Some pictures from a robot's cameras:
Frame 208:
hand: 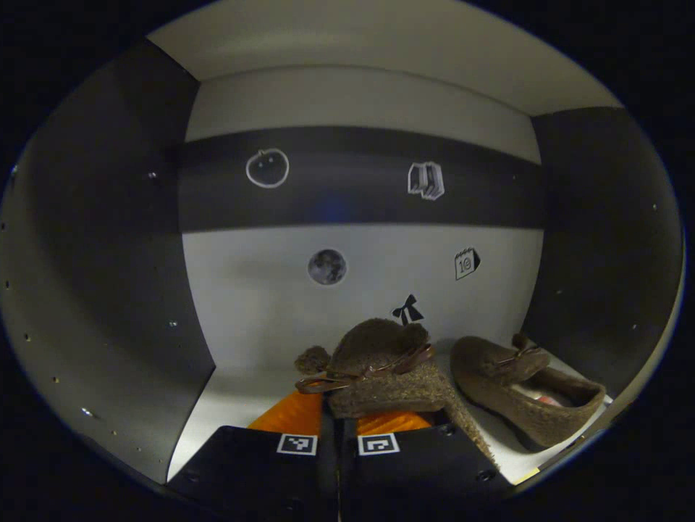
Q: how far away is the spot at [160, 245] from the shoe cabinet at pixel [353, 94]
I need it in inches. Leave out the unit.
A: 10.5
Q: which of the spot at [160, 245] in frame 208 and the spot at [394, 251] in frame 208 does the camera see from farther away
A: spot at [394, 251] in frame 208
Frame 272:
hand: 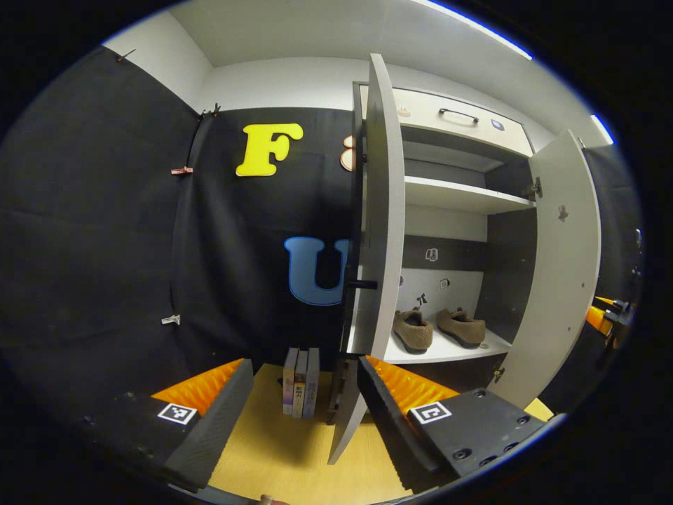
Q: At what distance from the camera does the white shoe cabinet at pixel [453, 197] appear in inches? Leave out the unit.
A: 21.8
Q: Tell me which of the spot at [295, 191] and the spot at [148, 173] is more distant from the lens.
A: spot at [295, 191]
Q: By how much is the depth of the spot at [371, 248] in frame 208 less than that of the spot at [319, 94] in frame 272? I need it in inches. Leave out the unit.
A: 30.2
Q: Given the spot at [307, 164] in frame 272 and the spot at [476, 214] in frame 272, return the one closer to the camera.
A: spot at [476, 214] in frame 272
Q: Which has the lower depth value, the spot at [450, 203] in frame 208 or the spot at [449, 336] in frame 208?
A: spot at [450, 203] in frame 208
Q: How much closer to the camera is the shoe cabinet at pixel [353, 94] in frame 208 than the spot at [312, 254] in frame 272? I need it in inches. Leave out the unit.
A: 33.6
